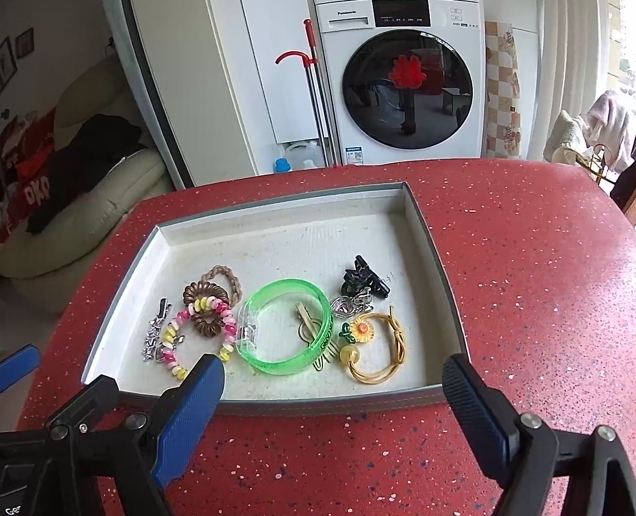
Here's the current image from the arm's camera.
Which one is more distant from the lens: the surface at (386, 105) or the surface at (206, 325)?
surface at (386, 105)

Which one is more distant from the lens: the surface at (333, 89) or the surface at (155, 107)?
surface at (333, 89)

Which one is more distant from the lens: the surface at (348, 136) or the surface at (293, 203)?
surface at (348, 136)

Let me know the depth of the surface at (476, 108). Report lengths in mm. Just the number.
973

